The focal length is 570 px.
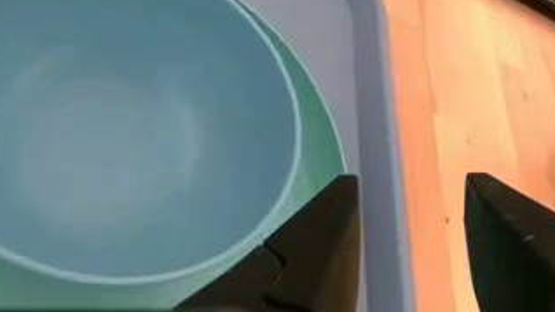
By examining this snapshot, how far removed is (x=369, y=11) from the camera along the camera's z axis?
42.7 cm

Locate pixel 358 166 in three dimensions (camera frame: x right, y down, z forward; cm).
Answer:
(5.4, 0.7, 37.2)

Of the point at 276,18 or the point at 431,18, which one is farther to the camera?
the point at 431,18

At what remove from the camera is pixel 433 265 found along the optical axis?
0.38m

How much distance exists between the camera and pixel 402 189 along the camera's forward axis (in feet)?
1.17

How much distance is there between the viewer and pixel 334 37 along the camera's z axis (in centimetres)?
42.3

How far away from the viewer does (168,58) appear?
0.29m

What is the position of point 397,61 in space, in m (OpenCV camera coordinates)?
(0.098, -0.077, 0.450)

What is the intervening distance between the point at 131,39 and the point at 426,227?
232mm

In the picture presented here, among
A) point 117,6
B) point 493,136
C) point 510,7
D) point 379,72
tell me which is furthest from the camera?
point 510,7

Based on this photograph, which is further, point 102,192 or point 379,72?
point 379,72

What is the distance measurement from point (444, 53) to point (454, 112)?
0.208 ft

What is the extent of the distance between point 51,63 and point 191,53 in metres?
0.06

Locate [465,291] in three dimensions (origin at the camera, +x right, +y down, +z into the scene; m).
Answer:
(0.128, 0.092, 0.380)

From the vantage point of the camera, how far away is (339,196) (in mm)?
93

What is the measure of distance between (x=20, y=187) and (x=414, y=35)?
33.9cm

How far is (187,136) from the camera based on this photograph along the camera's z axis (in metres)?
0.29

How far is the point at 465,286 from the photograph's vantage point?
0.38 meters

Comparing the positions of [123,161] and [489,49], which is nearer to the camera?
[123,161]

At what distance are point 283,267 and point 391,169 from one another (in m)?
0.29

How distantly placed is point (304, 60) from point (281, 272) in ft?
1.12

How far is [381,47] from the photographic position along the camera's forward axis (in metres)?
0.41

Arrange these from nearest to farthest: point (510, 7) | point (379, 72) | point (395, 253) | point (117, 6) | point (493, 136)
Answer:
point (117, 6)
point (395, 253)
point (379, 72)
point (493, 136)
point (510, 7)
